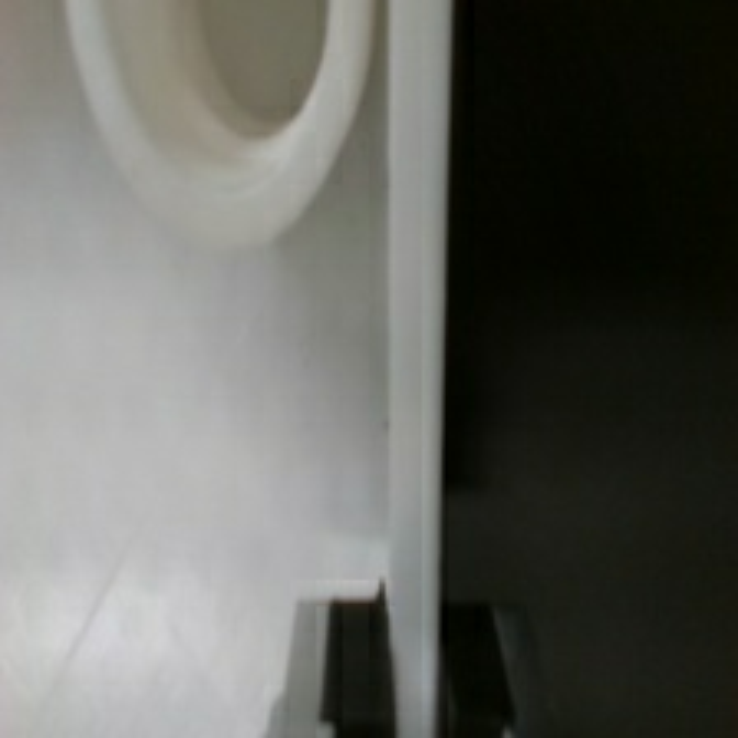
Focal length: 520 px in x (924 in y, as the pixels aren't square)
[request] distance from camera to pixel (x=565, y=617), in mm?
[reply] 118
